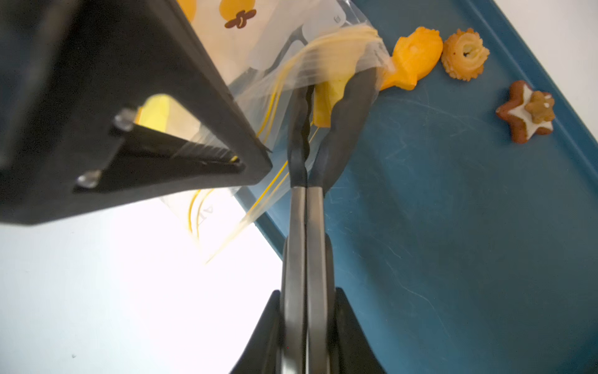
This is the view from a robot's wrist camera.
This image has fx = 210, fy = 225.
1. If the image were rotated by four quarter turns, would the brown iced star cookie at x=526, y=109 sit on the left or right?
right
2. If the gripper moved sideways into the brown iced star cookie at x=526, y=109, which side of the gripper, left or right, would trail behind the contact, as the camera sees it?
left
